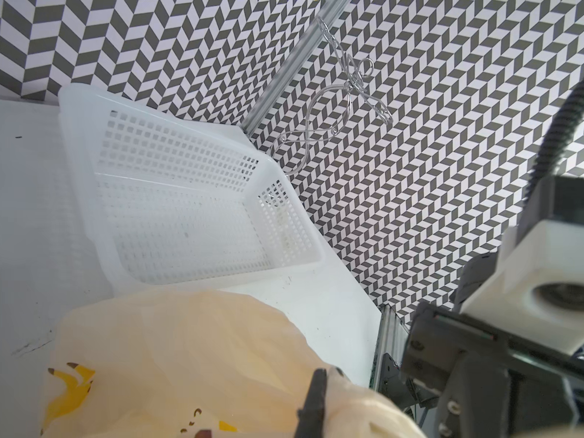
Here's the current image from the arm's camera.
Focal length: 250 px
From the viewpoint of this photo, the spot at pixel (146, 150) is 16in away.
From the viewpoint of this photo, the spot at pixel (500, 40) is 21in away.
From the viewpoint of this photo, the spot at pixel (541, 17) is 19in away.
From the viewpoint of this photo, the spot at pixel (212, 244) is 18in away.
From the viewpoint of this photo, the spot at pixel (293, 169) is 32in away.
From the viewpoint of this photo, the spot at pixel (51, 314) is 10in away.
